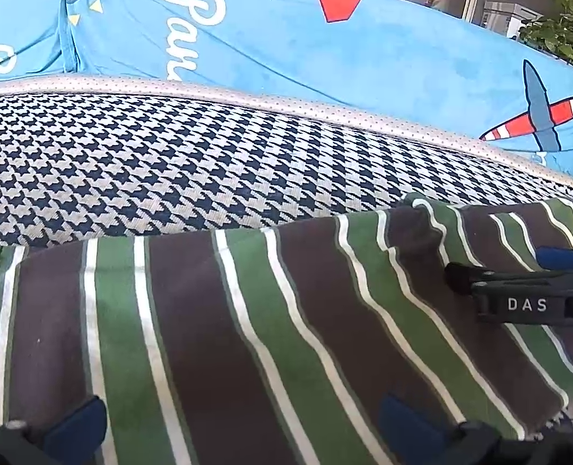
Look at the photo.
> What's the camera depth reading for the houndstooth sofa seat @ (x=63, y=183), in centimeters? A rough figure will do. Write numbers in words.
thirty centimetres
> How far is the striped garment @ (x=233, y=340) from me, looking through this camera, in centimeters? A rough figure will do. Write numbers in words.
twenty centimetres
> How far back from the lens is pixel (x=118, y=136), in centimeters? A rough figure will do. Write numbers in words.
thirty-seven centimetres
